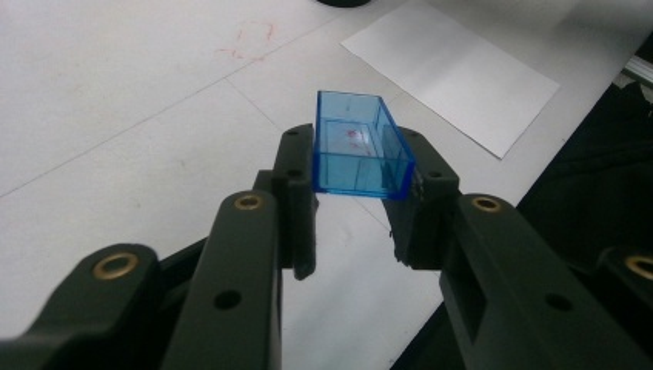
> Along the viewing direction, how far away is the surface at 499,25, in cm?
The depth of the surface at 499,25 is 30.1 cm.
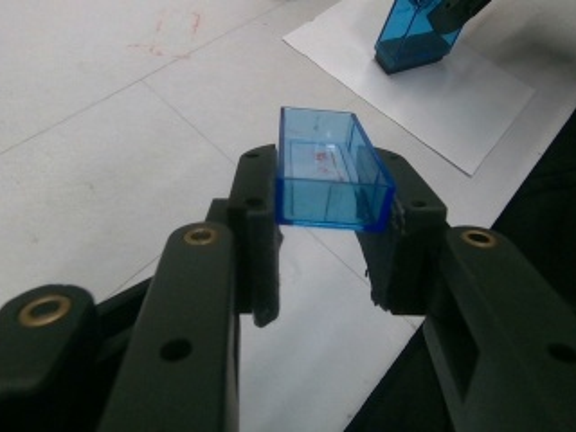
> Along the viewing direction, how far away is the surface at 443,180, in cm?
The depth of the surface at 443,180 is 22.3 cm.
